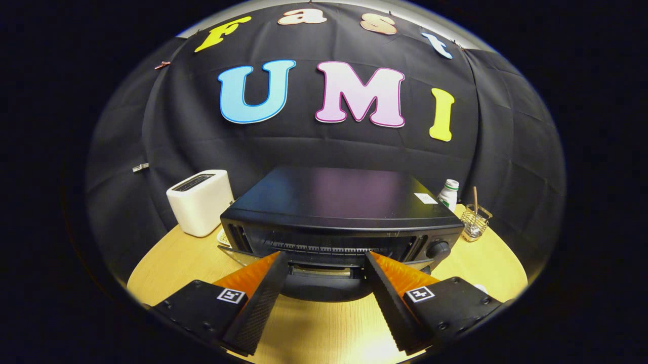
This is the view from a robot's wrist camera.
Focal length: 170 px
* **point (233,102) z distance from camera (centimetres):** 49.1
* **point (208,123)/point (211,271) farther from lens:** point (208,123)
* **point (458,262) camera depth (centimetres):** 28.6
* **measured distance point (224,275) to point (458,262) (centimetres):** 56.5
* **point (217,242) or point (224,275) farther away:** point (217,242)
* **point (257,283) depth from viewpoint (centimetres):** 8.5
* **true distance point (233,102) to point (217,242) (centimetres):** 58.2
